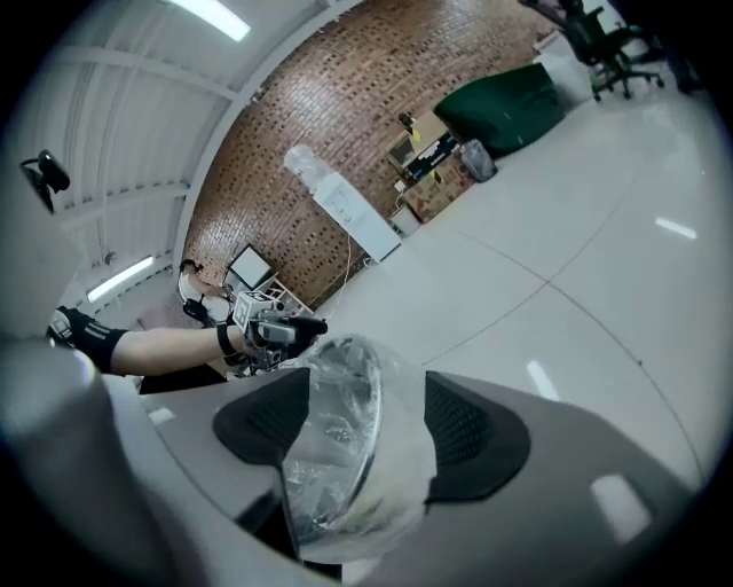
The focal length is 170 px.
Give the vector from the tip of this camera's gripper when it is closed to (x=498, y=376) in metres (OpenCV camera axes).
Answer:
(0.281, 0.132, 0.177)

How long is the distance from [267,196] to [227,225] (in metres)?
0.798

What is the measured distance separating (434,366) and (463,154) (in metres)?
1.462

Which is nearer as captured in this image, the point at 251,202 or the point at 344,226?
the point at 344,226

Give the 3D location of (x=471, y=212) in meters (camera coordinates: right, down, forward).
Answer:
(0.617, -0.442, 0.883)

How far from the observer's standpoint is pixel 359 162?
5.037 feet

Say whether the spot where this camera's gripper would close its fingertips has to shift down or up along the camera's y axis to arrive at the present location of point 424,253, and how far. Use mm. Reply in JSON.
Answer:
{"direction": "up", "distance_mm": 254}

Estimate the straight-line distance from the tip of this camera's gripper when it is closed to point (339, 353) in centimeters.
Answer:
14.5

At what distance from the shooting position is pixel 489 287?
0.463 metres

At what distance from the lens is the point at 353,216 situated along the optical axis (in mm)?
1409

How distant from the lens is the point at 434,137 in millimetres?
1061

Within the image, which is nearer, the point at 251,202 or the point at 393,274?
the point at 393,274

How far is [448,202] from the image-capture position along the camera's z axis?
1.272m

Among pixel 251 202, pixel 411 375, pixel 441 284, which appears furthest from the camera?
pixel 251 202

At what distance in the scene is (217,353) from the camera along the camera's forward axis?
1.076 ft

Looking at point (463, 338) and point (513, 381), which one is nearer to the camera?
point (513, 381)

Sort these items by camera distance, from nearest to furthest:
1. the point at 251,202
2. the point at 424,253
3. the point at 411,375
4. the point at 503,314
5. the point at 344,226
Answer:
the point at 503,314, the point at 411,375, the point at 424,253, the point at 344,226, the point at 251,202

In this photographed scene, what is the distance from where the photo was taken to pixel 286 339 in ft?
0.908

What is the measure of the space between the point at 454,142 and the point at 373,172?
32.12 inches

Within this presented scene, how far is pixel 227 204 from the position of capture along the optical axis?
70.60 inches

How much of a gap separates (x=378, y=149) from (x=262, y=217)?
154.2 centimetres

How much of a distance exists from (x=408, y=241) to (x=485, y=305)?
3.506 feet

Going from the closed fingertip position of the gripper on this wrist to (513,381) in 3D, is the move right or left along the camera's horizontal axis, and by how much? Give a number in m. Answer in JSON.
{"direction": "right", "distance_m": 0.295}

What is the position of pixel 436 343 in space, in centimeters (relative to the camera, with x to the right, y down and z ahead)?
(20.9, 16.6, 48.0)

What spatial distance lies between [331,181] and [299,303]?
1569 millimetres

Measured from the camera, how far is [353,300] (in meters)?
1.387

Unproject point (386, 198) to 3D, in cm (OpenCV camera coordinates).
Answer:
(20.8, -93.0, 169.3)
